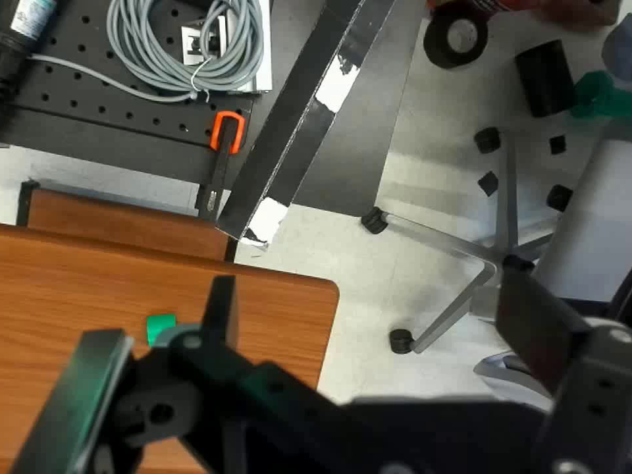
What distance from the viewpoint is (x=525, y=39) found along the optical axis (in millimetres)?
1356

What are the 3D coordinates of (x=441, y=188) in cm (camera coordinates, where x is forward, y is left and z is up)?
(138.8, -35.2, 13.7)

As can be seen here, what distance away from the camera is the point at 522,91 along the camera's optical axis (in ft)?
4.54

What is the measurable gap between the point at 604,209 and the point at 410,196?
1.831 ft

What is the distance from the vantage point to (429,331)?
1.36 m

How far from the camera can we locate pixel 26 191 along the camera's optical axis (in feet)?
3.62

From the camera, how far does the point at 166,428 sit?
112 millimetres

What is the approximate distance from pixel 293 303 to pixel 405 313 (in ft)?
3.06

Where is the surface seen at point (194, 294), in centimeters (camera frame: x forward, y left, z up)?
(51.9, 13.3, -6.3)

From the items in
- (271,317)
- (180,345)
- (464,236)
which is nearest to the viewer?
(180,345)

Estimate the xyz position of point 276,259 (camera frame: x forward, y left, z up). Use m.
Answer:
(1.310, 0.108, -0.060)

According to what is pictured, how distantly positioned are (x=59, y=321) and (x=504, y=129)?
1.27m

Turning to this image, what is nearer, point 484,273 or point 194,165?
point 194,165

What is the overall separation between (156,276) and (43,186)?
0.83m

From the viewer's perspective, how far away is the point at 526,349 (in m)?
0.15

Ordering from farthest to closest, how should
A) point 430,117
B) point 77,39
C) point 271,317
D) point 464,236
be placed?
point 464,236 → point 430,117 → point 271,317 → point 77,39

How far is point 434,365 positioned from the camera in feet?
4.84

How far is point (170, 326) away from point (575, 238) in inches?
28.59

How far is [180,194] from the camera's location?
48.19 inches

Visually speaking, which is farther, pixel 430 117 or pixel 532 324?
pixel 430 117

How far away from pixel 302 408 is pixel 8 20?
0.45 m

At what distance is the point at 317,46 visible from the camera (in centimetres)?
48.4

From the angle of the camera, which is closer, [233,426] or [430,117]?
[233,426]
